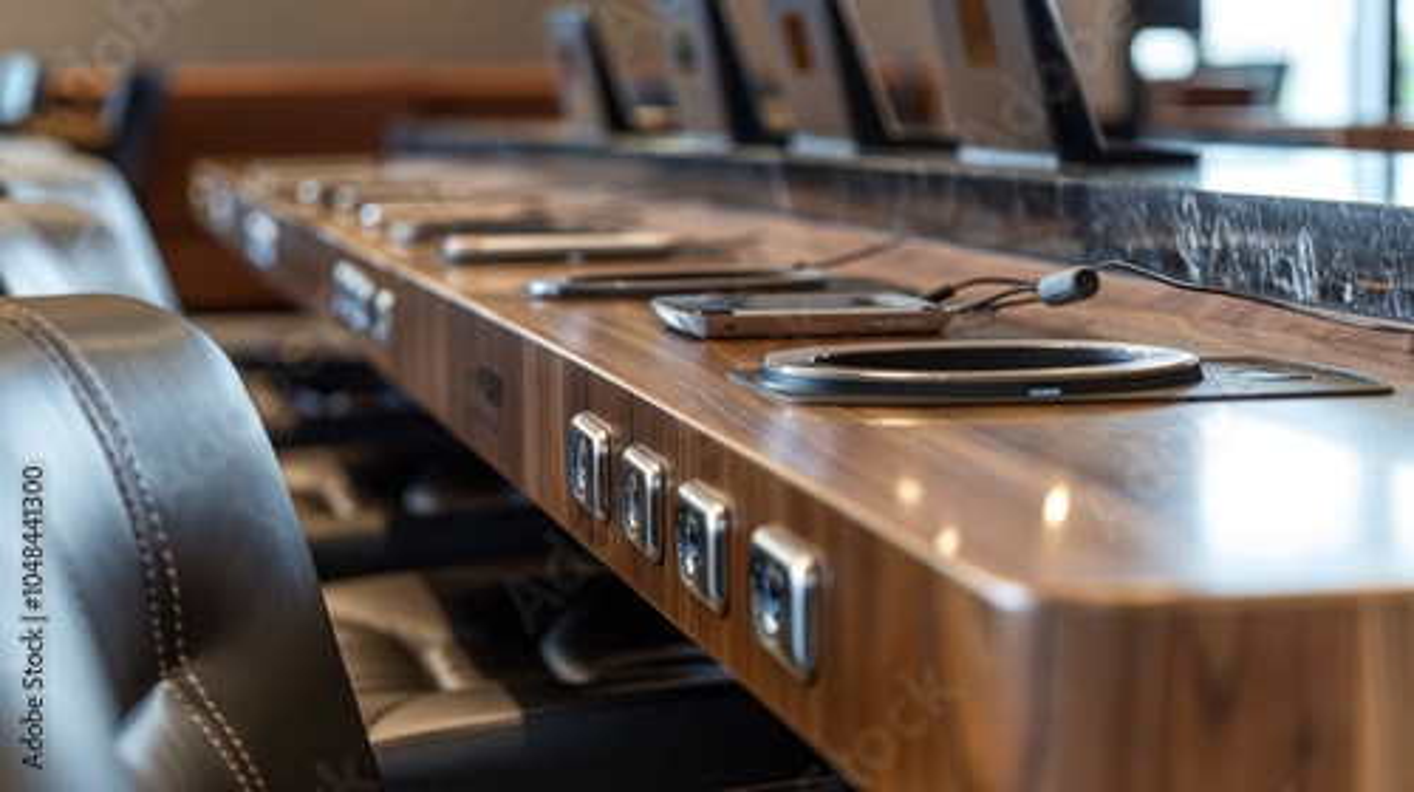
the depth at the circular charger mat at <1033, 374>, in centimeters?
The depth is 118.8 cm.

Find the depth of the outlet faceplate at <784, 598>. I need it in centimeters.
About 105.2 cm from the camera.

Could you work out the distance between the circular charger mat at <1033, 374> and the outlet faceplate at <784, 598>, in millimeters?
Best guess: 176 mm.

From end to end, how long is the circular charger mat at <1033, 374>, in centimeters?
I'd guess 22.9 cm.

